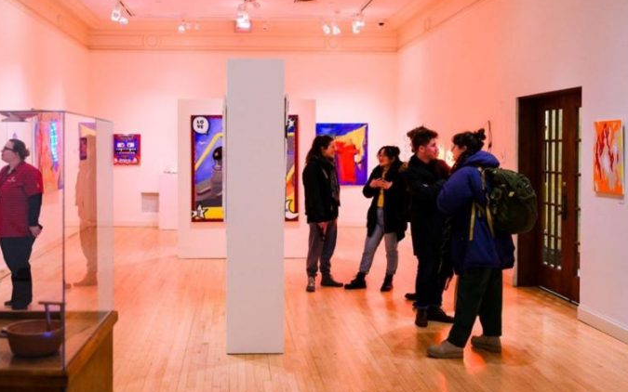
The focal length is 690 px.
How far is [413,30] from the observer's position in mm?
13004

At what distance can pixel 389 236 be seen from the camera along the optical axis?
7.64m

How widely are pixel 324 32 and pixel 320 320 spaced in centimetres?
869

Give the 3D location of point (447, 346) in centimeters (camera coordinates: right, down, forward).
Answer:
(101, 114, 543)

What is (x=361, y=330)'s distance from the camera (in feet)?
20.3

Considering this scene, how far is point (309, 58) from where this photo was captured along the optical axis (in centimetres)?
1431

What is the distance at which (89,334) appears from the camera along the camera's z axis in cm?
249

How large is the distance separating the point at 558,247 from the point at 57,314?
21.4 feet

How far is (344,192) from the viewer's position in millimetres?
14380

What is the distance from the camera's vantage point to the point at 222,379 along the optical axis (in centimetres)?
485

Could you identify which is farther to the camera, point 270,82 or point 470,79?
point 470,79

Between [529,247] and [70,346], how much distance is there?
6814 mm

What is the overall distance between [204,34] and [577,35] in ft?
28.6

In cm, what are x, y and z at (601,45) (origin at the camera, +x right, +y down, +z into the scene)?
(256, -135, 639)

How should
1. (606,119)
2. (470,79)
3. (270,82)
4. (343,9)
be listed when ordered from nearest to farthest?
(270,82) → (606,119) → (470,79) → (343,9)

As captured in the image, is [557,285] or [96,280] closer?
[96,280]

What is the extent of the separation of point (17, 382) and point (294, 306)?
499cm

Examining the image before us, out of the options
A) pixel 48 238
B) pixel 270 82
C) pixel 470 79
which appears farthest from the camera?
pixel 470 79

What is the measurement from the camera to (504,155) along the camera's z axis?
334 inches

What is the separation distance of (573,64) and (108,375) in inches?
223

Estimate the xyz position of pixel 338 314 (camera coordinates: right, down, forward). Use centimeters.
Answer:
(22, 114, 675)

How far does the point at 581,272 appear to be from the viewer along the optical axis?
6853 millimetres

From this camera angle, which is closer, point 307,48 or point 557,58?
point 557,58
